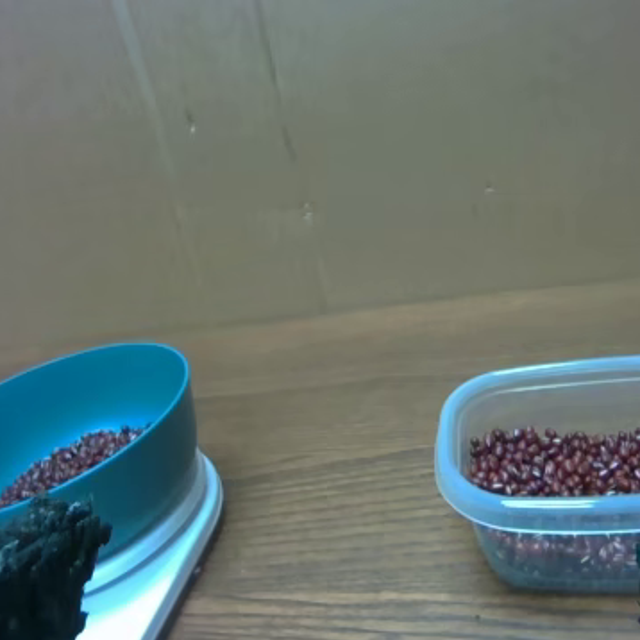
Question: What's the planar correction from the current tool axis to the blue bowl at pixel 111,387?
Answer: left by 19.2 centimetres, then down by 14.2 centimetres

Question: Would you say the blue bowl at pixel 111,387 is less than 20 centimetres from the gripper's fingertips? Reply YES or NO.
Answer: NO

